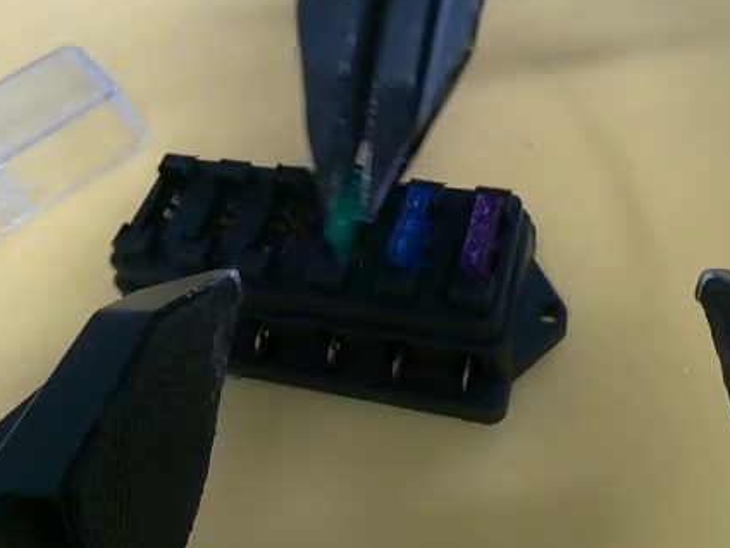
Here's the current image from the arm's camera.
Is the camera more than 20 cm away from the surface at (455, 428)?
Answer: no
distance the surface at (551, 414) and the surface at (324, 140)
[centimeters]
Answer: 7.4 cm
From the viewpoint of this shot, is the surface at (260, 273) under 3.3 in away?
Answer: no
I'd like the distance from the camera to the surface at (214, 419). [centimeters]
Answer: 9.3 cm
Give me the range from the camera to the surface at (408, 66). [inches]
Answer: 4.7 in
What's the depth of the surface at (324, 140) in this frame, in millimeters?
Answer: 132 mm
